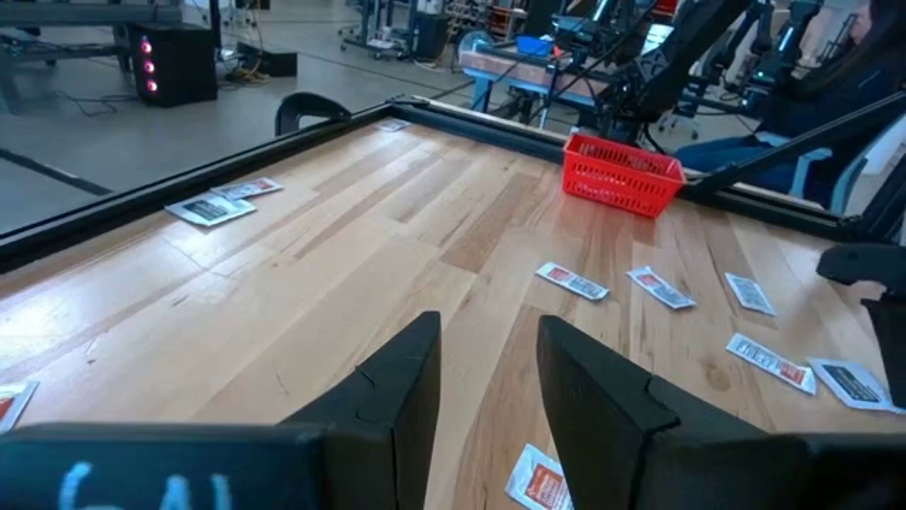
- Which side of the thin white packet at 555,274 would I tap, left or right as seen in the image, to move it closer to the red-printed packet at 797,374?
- Left
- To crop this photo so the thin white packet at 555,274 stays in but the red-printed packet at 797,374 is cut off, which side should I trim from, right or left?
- Right
